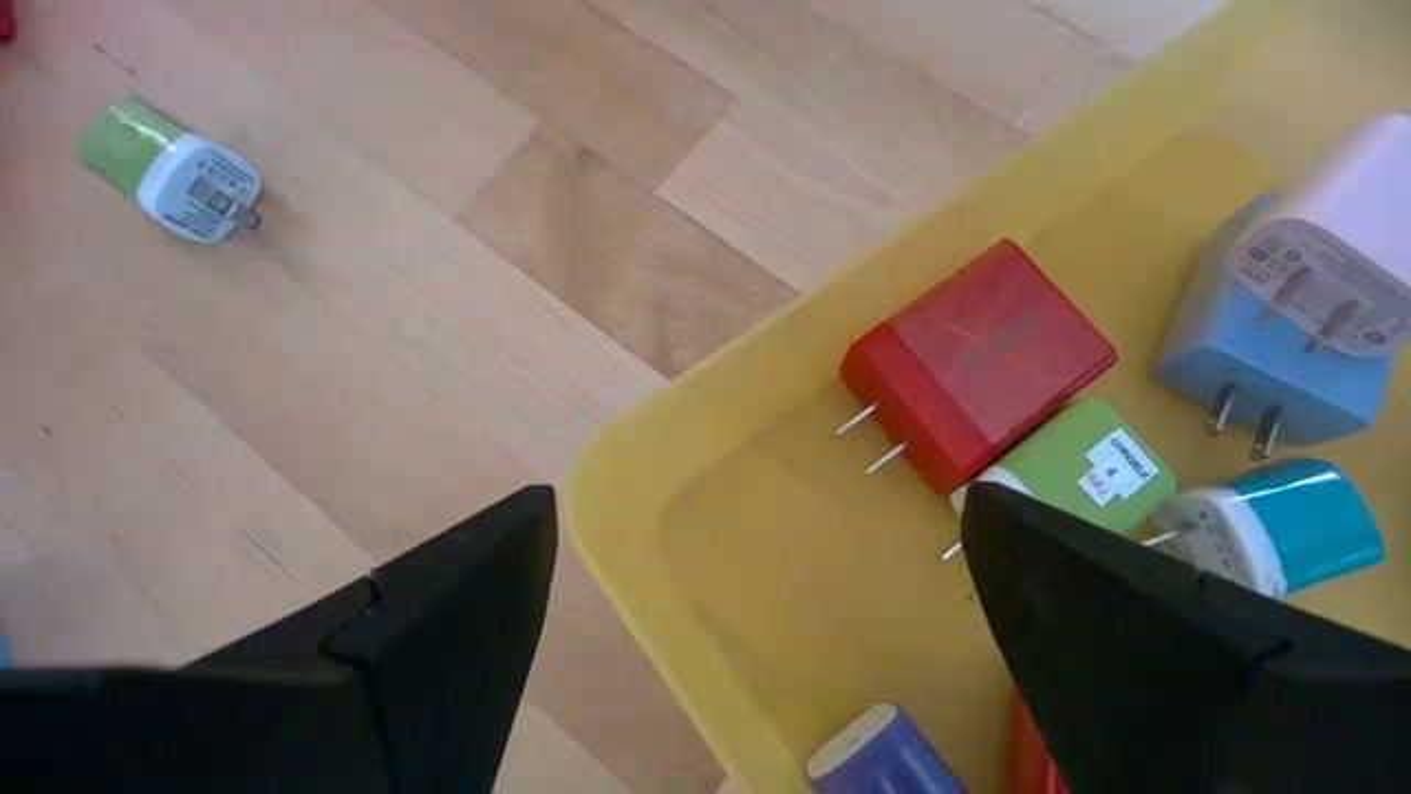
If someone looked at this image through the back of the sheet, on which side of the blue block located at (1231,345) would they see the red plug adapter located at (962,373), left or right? Right
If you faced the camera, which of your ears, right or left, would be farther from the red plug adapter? Right
